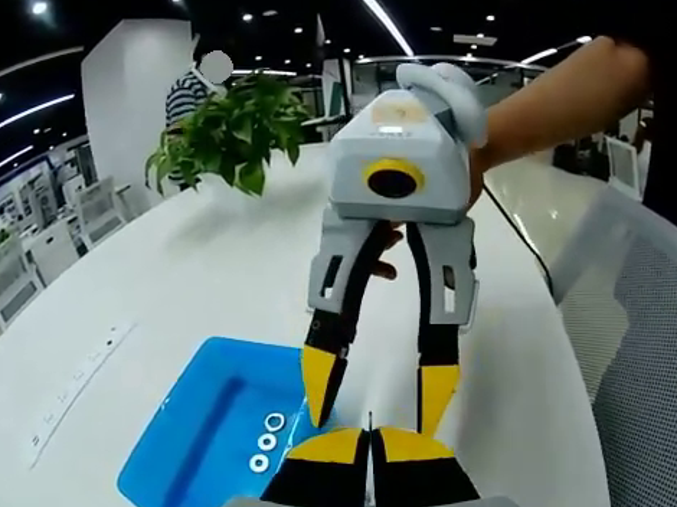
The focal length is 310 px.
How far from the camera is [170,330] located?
1.178 feet

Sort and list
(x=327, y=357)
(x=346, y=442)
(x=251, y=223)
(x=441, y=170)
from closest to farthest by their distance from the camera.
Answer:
(x=346, y=442) < (x=441, y=170) < (x=327, y=357) < (x=251, y=223)

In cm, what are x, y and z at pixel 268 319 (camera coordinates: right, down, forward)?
(-8.6, 7.8, 35.9)

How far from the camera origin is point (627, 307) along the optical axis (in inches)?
8.22

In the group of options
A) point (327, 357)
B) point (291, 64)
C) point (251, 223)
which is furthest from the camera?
point (291, 64)

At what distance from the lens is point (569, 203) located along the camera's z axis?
8.863ft

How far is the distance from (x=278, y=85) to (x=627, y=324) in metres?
0.78

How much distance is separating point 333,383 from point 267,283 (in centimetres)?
29.1

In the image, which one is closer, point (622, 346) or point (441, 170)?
point (441, 170)

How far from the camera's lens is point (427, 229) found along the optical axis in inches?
6.83

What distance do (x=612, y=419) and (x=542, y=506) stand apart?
0.12 m

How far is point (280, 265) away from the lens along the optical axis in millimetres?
472

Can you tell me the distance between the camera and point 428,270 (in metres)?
0.17

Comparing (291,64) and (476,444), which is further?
(291,64)

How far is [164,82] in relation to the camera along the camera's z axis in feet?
8.02

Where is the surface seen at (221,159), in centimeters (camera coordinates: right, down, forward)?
(-24.2, -19.8, 57.4)

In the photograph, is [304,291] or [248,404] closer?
[248,404]

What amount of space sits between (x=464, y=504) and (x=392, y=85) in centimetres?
642.0

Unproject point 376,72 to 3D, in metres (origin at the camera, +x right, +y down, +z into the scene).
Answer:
(0.656, -3.626, 5.268)

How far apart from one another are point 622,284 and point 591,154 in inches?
208.40

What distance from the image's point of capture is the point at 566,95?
184 mm

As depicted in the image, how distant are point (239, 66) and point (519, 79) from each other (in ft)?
16.78

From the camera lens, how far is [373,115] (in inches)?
5.19
